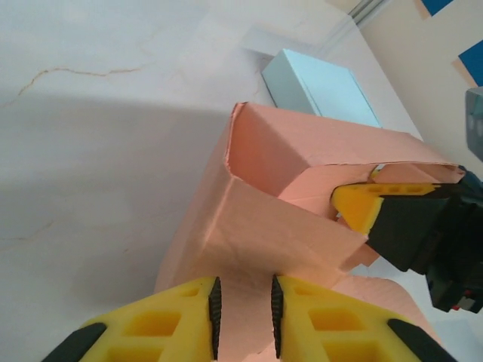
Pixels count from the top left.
Right or left: which way to slide the gripper toward the pale blue box at (307, 84)?
(A) right
(B) left
(A) right
What would it take, sideways and vertically, for the arm to point at the paper box at (259, 222)?
(A) right 3 millimeters / up 25 millimeters
(B) right 3 millimeters / down 25 millimeters
(A) right 3 millimeters / up 25 millimeters
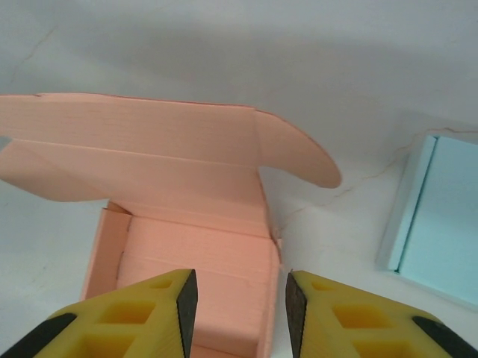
Right or left: which way to slide the gripper toward the box at (173, 164)?
(A) left
(B) right
(A) left
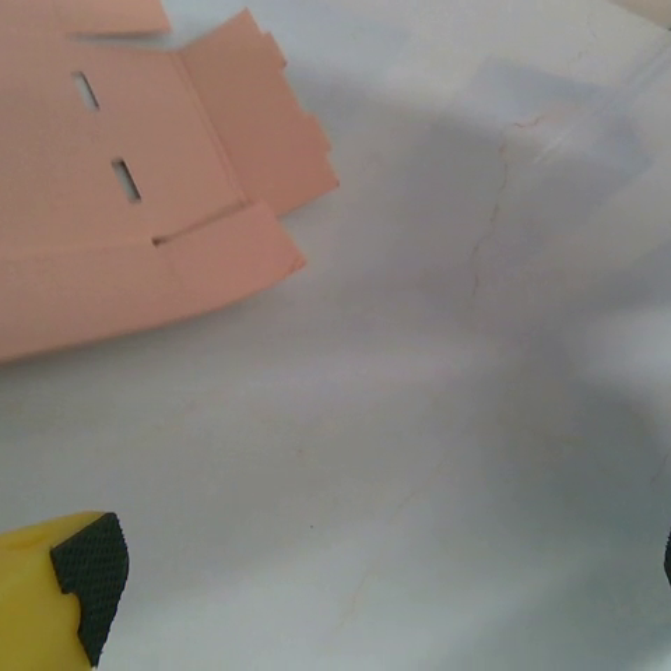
Right or left: which way to slide the gripper toward the orange die-cut paper box blank at (116, 185)?
(A) left
(B) right
(A) left
